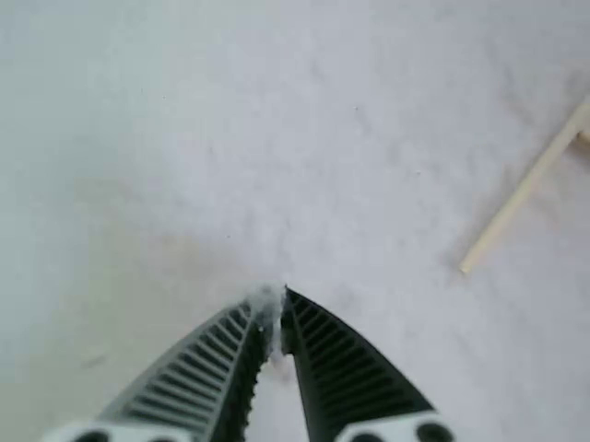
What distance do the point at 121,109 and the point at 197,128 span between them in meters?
0.045

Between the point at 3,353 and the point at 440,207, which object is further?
the point at 3,353

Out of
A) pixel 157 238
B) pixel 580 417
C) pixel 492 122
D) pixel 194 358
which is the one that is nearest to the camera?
pixel 194 358

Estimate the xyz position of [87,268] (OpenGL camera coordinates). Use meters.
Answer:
(-0.099, -0.022, -0.199)

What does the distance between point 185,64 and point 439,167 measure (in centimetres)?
13.2

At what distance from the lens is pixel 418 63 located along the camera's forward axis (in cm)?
18.2

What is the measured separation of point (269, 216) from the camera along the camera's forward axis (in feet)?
0.603

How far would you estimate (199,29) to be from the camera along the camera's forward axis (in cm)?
21.0

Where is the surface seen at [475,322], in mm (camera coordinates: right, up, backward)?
(68, -38, -158)

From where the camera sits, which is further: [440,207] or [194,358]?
[440,207]

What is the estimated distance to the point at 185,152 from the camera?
0.199m

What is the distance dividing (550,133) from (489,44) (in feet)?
0.151

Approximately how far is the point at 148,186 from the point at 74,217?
42 mm

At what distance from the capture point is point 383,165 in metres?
0.177

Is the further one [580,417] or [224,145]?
[224,145]

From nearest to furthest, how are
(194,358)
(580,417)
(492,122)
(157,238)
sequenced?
1. (194,358)
2. (580,417)
3. (492,122)
4. (157,238)

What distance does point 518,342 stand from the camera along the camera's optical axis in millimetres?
154

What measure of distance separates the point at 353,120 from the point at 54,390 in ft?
0.599

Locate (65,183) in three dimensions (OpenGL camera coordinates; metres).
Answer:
(-0.116, 0.019, -0.210)

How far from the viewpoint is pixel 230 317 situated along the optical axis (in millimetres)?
119

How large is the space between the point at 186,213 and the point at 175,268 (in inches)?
1.01

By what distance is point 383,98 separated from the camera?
18.2 cm

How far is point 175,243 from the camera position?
7.52 inches
